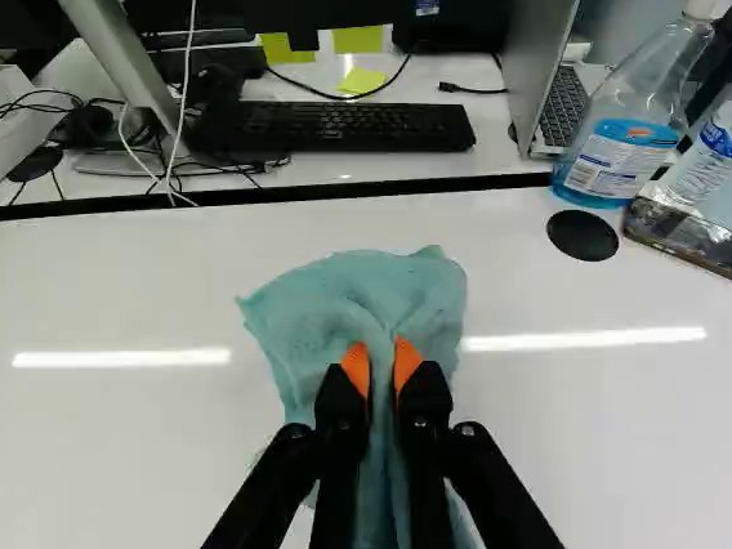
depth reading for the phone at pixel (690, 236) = 37.9 cm.
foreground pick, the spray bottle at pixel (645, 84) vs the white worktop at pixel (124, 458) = The white worktop.
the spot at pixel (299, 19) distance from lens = 42.8 cm.
